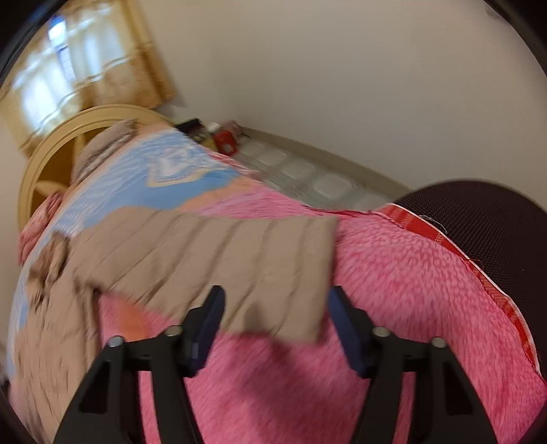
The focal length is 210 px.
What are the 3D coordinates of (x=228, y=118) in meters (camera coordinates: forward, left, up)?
(1.748, 0.459, 1.121)

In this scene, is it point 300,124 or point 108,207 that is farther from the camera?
point 300,124

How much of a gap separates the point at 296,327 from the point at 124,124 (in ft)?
5.549

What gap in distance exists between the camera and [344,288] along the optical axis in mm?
154

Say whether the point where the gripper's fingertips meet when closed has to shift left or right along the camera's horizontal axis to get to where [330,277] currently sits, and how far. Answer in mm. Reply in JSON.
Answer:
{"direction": "right", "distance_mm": 42}

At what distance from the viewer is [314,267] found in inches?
6.35

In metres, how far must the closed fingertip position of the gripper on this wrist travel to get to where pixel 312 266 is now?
0.045

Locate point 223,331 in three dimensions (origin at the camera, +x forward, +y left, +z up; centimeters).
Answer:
(15.2, 4.3, -7.8)

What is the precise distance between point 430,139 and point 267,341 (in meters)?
0.891

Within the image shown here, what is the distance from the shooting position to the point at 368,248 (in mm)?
170

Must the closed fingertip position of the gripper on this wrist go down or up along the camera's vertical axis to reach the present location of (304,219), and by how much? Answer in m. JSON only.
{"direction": "up", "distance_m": 0.052}

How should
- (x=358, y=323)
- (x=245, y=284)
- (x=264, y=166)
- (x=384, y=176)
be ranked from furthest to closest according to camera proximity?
(x=264, y=166) > (x=384, y=176) > (x=245, y=284) > (x=358, y=323)

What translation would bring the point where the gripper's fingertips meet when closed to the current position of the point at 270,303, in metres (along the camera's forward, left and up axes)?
(0.025, 0.006, -0.016)

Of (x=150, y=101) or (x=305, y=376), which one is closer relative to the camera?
(x=305, y=376)

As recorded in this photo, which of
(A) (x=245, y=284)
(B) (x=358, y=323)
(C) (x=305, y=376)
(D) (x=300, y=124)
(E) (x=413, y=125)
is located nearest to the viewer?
(B) (x=358, y=323)

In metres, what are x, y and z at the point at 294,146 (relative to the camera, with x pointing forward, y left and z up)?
(1.377, -0.130, 0.624)

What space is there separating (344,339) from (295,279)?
82 mm

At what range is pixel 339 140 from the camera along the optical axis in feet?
3.384

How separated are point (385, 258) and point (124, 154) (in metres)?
1.119

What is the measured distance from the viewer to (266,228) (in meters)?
0.215

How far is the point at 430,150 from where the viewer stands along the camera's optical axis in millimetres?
625

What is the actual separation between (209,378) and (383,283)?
15.7 cm

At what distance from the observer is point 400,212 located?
0.667 feet

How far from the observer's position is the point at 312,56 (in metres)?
0.720

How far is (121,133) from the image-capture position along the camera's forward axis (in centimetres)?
102.5

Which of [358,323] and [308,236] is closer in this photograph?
[358,323]

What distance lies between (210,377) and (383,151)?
3.436ft
